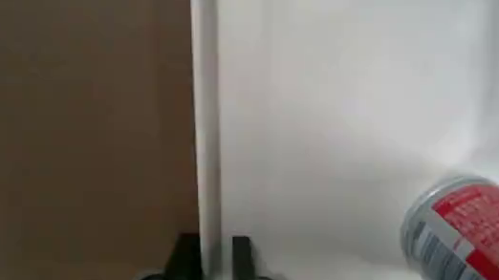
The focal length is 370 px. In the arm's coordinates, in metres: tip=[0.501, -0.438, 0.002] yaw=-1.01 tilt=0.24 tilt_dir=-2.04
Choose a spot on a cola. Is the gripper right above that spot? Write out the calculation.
Cola: pixel (471, 263)
Going straight down, the gripper lands at: (218, 255)
Offset right in the picture ≈ 0.077 m
Offset up in the picture ≈ 0.023 m (measured in the arm's xy plane; from this camera angle, the point appears below the landing spot)
Picture right, in the arm's axes = (cos(yaw), sin(yaw)) = (cos(-1.01), sin(-1.01)) = (0.532, -0.847)
Picture up, in the arm's axes = (-sin(yaw), cos(yaw)) = (0.847, 0.532)
Move = offset right × picture right + offset up × picture up = 0.077 × (0.532, -0.847) + 0.023 × (0.847, 0.532) = (0.060, -0.053) m
New position = tip + move = (0.501, -0.438) + (0.060, -0.053) = (0.561, -0.491) m
Length of the move = √(0.060² + (-0.053)²) = 0.080 m
Lined up (within 0.02 m)? 0.080 ≥ 0.02, so no
